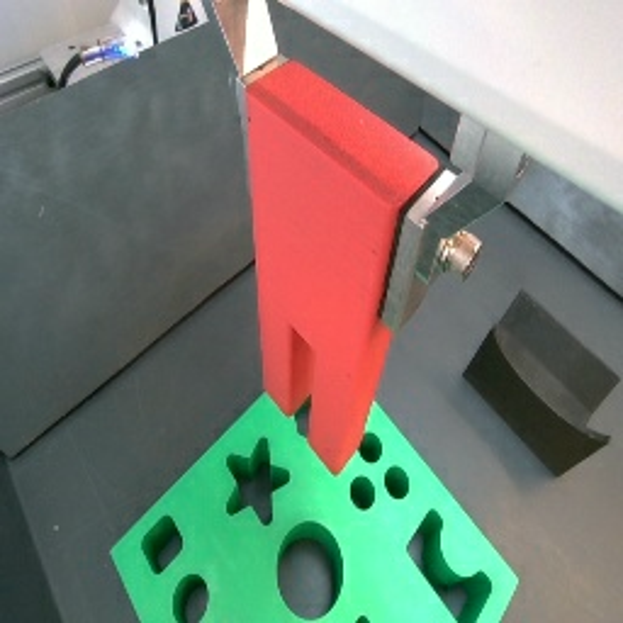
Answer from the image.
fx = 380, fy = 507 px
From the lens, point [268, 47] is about five inches away.
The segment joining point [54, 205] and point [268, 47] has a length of twelve inches.
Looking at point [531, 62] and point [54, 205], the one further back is point [54, 205].
